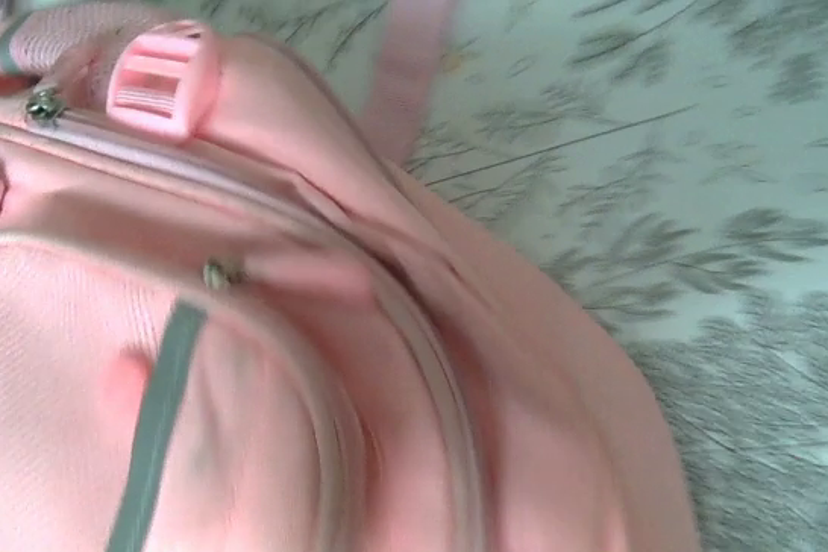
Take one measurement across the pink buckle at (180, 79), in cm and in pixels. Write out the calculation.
Actual span ≈ 3.0 cm
Edges: (120, 59), (216, 92)
Span in the image = sqrt((216 - 120)^2 + (92 - 59)^2) = 102 px
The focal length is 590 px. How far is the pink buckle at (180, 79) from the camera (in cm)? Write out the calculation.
Distance from the camera = focal length * actual span / span in the image = 590 * 3.0 / 102 = 17.4 cm
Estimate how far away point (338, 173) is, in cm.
16.9
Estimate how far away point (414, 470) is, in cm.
15.5
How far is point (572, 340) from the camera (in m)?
0.20
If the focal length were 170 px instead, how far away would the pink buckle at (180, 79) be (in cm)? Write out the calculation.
Distance from the camera = focal length * actual span / span in the image = 170 * 3.0 / 102 = 5.0 cm
